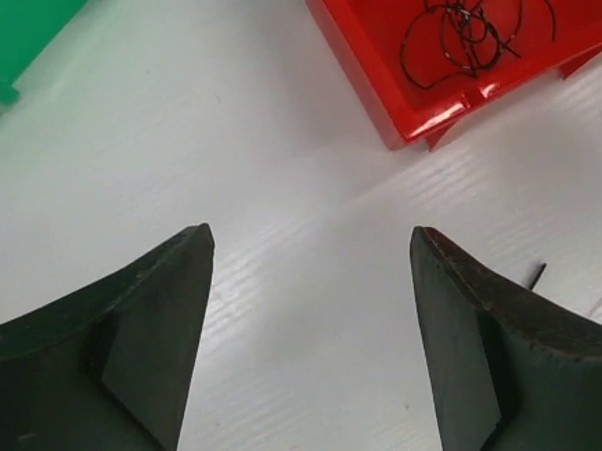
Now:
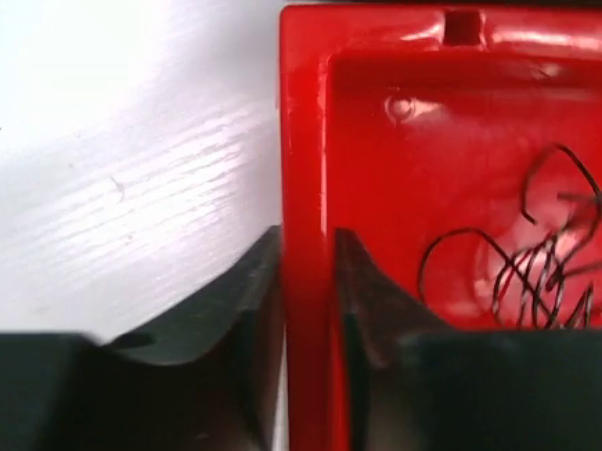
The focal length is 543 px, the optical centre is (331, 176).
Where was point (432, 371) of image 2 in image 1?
on the gripper
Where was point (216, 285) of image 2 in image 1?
on the gripper
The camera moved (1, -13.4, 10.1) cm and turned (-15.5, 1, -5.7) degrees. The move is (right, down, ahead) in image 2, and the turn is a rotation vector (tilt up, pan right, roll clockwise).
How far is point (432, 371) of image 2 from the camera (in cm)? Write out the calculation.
Same point in image 1: it moves with the camera, so can't triangulate
Estimated depth ≈ 3.2 cm
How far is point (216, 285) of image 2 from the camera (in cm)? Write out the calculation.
Same point in image 1: it moves with the camera, so can't triangulate
Estimated depth ≈ 9.9 cm
